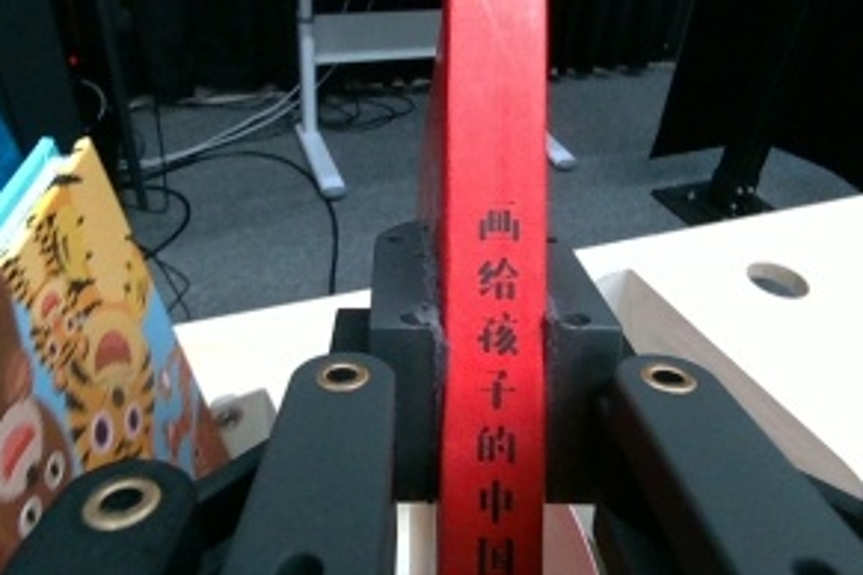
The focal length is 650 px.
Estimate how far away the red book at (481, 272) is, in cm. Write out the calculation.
Real size: about 1.3 cm
Endpoints: (440, 272), (544, 272)
Apparent size = 544 - 440 = 104 px
Distance from the camera = focal length * real size / apparent size = 650 * 1.3 / 104 = 8.1 cm
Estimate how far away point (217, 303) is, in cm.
145.1
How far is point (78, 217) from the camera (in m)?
0.14
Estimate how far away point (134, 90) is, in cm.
207.4
